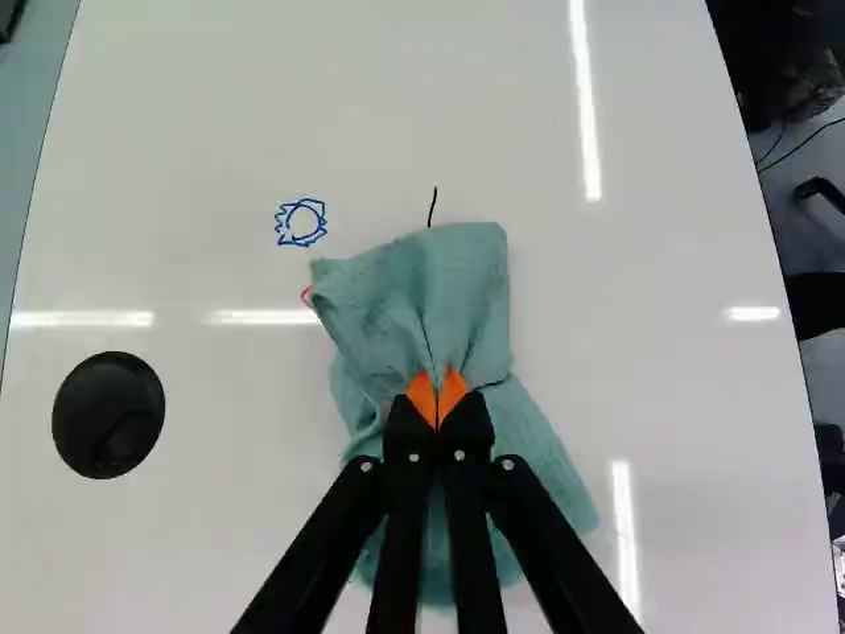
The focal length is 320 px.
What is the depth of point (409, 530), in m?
0.10
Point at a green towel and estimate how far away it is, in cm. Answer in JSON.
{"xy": [415, 304], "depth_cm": 19.1}
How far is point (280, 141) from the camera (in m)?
0.25
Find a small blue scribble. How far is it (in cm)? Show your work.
Location: (314, 208)
Endpoints: (276, 222), (326, 222)
Size in the image = 326 − 276 = 50 px
Real size ≈ 3.9 cm
Depth = focal length × real size ÷ size in the image = 320 × 3.9 ÷ 50 = 25.0 cm
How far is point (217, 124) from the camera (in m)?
0.26
